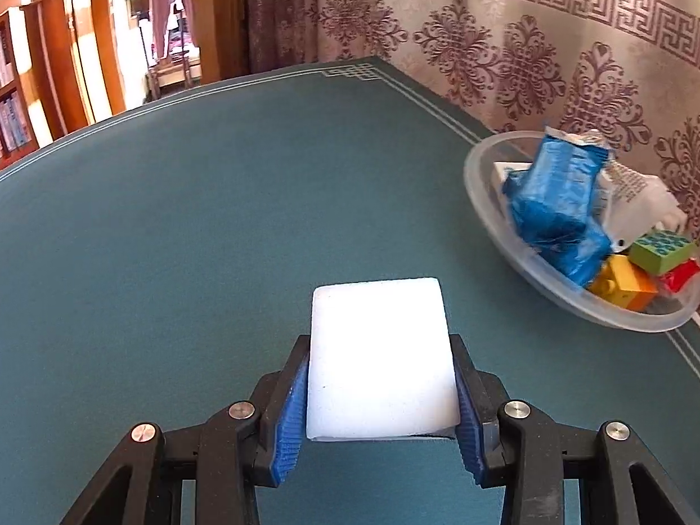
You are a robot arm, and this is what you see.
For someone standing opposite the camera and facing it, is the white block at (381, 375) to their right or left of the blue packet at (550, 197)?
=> Right
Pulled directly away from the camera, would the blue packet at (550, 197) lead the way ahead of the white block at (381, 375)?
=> Yes
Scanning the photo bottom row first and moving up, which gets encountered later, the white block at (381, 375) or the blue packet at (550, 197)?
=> The blue packet
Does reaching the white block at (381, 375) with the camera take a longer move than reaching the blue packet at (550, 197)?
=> No
